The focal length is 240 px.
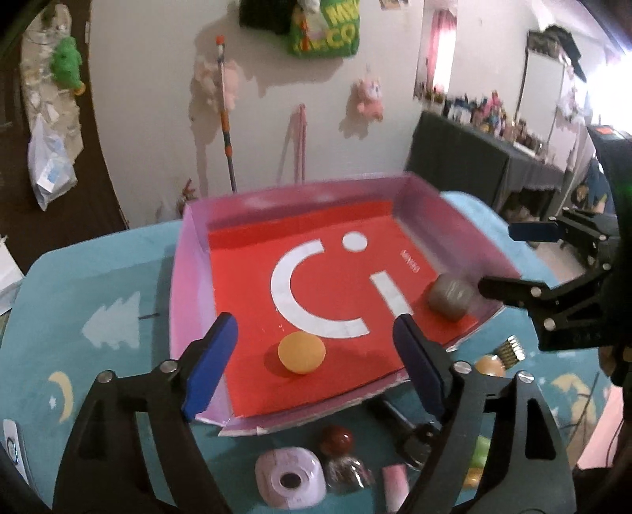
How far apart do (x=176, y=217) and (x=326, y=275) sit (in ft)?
4.078

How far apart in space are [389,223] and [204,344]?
301mm

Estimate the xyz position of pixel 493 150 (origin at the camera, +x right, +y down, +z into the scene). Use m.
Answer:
(0.842, -0.479, 0.837)

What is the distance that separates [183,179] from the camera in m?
1.100

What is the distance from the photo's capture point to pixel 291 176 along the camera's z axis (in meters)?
1.300

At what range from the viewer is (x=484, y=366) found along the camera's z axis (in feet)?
0.547

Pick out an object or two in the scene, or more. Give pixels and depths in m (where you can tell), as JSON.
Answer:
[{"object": "grey eye shadow case", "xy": [450, 295], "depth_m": 0.224}, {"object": "pink stick", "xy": [395, 484]}, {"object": "orange ball", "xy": [301, 351], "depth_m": 0.180}, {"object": "lilac roll", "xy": [290, 480]}, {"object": "dark red ball", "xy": [337, 439], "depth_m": 0.129}, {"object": "pink-walled box", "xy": [189, 276], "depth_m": 0.199}]

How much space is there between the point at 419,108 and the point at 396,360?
153.5cm

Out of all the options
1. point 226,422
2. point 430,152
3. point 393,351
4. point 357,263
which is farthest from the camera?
point 430,152

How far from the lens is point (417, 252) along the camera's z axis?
0.296m

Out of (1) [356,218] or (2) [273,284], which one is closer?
(2) [273,284]

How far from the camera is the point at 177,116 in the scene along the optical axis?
2.896ft

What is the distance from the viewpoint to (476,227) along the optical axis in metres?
0.240

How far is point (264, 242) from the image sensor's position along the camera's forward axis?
29.5 centimetres

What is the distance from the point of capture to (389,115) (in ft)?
3.961

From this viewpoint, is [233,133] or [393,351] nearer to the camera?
[393,351]

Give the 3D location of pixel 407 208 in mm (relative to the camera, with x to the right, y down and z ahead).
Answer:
(144, -68, 353)

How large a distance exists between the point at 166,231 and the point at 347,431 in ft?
1.101
